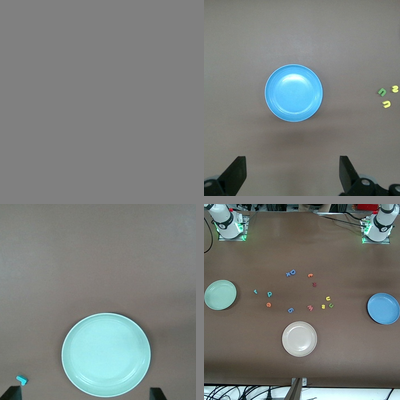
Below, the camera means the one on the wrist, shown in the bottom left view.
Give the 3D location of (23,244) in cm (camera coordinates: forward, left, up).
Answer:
(47.2, 15.8, 12.2)

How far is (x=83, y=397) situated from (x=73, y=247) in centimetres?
35.2

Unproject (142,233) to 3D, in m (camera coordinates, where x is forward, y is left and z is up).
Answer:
(0.466, -0.095, 0.145)

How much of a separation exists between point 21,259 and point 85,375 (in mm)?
297

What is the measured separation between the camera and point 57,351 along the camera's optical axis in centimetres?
50.3

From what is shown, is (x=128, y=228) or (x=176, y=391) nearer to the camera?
(x=128, y=228)

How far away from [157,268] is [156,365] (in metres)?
0.23

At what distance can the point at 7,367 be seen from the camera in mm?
510

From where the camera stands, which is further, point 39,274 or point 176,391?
point 176,391

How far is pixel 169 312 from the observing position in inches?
19.17

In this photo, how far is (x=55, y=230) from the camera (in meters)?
0.47

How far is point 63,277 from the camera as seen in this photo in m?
0.48

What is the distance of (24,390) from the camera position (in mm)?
518

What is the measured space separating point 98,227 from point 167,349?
1.029 ft

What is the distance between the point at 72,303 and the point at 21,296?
0.380 feet

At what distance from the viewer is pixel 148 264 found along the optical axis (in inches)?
18.65

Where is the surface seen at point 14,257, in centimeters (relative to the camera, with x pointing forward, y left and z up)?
(47.6, 18.0, 9.6)

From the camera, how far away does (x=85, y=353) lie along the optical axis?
0.50m

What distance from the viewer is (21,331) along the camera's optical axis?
0.50 meters

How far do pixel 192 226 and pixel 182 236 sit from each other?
3.0 cm

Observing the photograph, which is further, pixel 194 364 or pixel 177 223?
pixel 194 364
